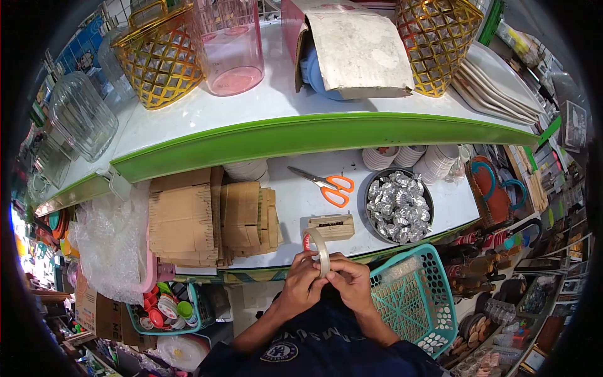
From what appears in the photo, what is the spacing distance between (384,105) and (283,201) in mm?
377

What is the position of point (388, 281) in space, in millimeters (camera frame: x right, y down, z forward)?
(278, 319, 549)

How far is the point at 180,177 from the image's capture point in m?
0.333

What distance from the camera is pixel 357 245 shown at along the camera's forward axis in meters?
0.452

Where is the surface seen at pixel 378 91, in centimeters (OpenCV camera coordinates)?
(5.3, -6.9, 12.0)

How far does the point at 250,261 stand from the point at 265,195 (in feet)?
0.555

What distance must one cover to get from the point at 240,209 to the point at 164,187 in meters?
0.176

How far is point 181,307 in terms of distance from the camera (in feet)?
1.865

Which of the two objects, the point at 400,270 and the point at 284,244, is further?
the point at 400,270

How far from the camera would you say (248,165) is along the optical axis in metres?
0.401

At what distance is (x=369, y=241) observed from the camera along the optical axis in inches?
18.03

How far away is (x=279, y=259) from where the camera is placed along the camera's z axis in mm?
430

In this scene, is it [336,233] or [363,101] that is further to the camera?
[336,233]

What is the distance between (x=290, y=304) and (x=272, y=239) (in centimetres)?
15.3

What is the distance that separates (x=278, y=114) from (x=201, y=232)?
0.885ft

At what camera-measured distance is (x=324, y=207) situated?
494 mm

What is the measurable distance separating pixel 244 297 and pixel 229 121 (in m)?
1.478

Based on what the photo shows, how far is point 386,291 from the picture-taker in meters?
0.585

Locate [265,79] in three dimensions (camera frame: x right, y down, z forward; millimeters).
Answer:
(-42, -112, 176)

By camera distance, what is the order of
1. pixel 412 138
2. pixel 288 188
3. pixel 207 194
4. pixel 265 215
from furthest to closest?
1. pixel 288 188
2. pixel 265 215
3. pixel 207 194
4. pixel 412 138

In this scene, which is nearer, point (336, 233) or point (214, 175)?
point (214, 175)

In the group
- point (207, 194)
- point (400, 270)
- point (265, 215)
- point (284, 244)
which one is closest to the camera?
point (207, 194)

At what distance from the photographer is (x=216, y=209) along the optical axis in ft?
1.135
